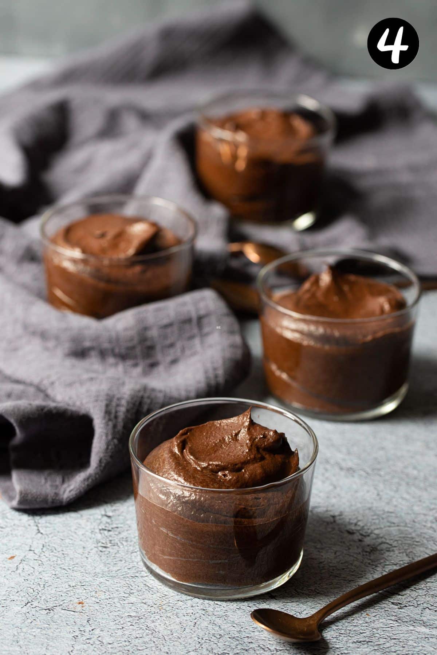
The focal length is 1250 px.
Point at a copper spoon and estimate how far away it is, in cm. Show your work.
Position in the image: (257, 251)
Endpoints: (227, 245), (283, 256)
Size in the image = sqrt((283 - 227)**2 + (256 - 245)**2) = 57 px
Physical size ~ 3.8 cm
Depth = focal length * physical size / size in the image = 1250 * 3.8 / 57 = 83.3 cm
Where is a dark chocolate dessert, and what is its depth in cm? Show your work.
Position in the image: (221, 512)
Endpoints: (172, 576), (276, 431)
Size in the image = sqrt((276 - 172)**2 + (576 - 431)**2) = 178 px
Physical size ~ 7.8 cm
Depth = focal length * physical size / size in the image = 1250 * 7.8 / 178 = 54.8 cm
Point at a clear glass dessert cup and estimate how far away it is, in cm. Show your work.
Position in the image: (215, 516)
Endpoints: (198, 400), (239, 596)
Size in the image = sqrt((239 - 198)**2 + (596 - 400)**2) = 200 px
Physical size ~ 8.7 cm
Depth = focal length * physical size / size in the image = 1250 * 8.7 / 200 = 54.4 cm
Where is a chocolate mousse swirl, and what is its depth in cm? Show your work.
Position in the image: (225, 455)
Endpoints: (145, 459), (296, 452)
Size in the image = sqrt((296 - 145)**2 + (459 - 452)**2) = 151 px
Physical size ~ 6.7 cm
Depth = focal length * physical size / size in the image = 1250 * 6.7 / 151 = 55.5 cm
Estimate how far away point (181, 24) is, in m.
1.042
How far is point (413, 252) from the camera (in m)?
0.866
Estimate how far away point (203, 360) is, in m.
0.686
